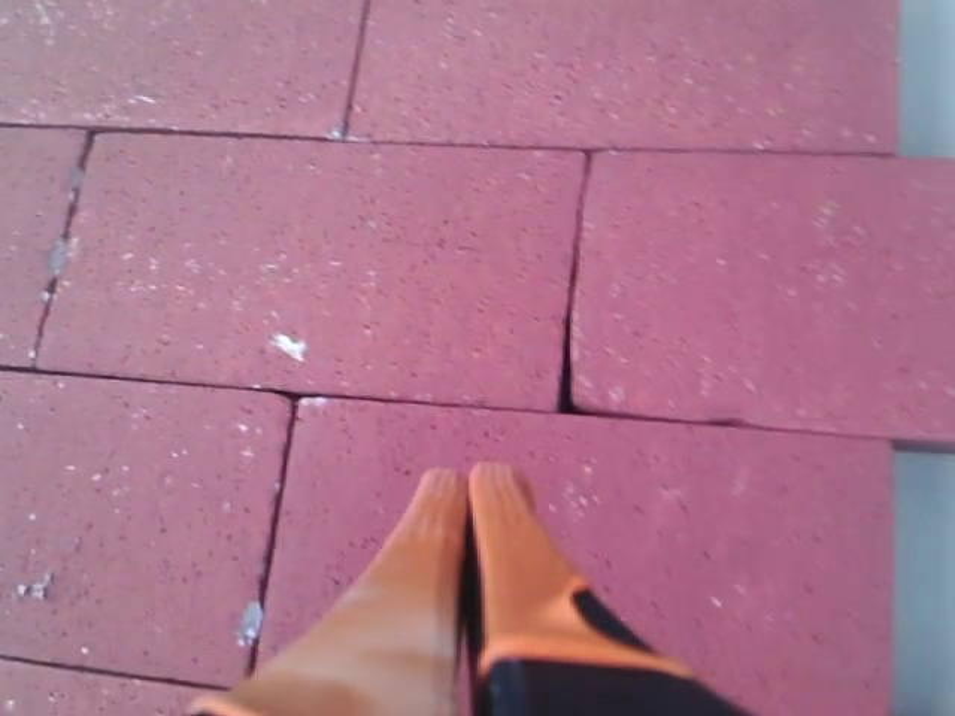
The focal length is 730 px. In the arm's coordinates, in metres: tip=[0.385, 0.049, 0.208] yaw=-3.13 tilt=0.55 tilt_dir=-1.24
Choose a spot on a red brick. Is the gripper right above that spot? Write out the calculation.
Red brick: pixel (564, 73)
Where the gripper would land: (546, 478)
Gap right in the image: about 0.006 m
Gap up in the image: about 0.178 m
Image right, in the arm's axes = (cos(yaw), sin(yaw)) = (cos(-3.13), sin(-3.13)) = (-1.000, -0.012)
Image up, in the arm's axes = (-sin(yaw), cos(yaw)) = (0.012, -1.000)
Move = gap right * image right + gap up * image up = 0.006 * (-1.000, -0.012) + 0.178 * (0.012, -1.000) = (-0.004, -0.178) m
Goal = tip + move = (0.385, 0.049) + (-0.004, -0.178) = (0.381, -0.129) m
Distance to move = sqrt((-0.004)^2 + (-0.178)^2) = 0.178 m
Lined up (within 0.02 m)? 0.178 >= 0.02, so no
